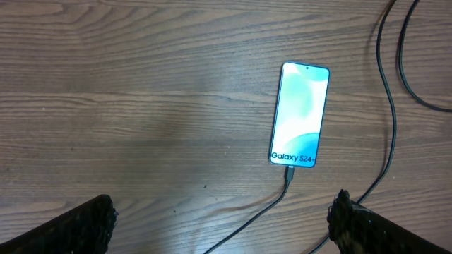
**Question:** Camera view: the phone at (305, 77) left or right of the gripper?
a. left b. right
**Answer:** b

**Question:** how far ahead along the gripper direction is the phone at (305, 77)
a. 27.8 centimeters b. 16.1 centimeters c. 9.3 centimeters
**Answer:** a

